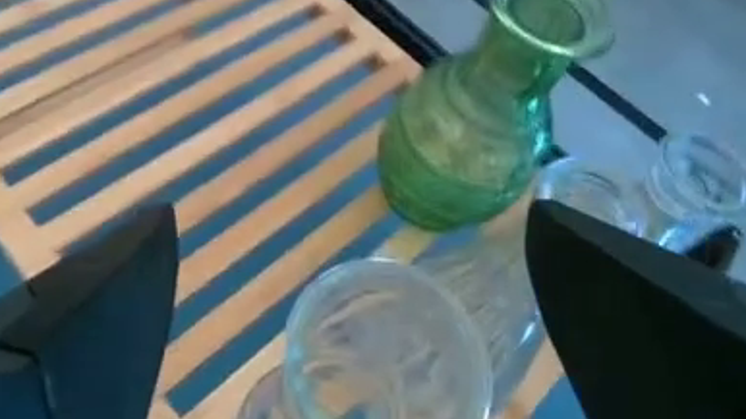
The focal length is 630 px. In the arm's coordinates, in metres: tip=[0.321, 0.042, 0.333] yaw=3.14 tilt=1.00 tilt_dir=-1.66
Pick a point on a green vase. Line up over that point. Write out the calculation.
Green vase: pixel (466, 139)
Going straight down, the gripper lands at: (308, 320)
Gap right in the picture ≈ 0.082 m
Gap up in the picture ≈ 0.106 m
Picture right, in the arm's axes = (cos(yaw), sin(yaw)) = (cos(3.14), sin(3.14)) = (-1.000, 0.002)
Picture up, in the arm's axes = (-sin(yaw), cos(yaw)) = (-0.002, -1.000)
Move = gap right · picture right + gap up · picture up = 0.082 · (-1.000, 0.002) + 0.106 · (-0.002, -1.000) = (-0.082, -0.106) m
Target = tip + move = (0.321, 0.042) + (-0.082, -0.106) = (0.239, -0.064) m
Length of the move = √((-0.082)² + (-0.106)²) = 0.134 m
Lined up before the move (within 0.02 m)? 0.134 ≥ 0.02, so no
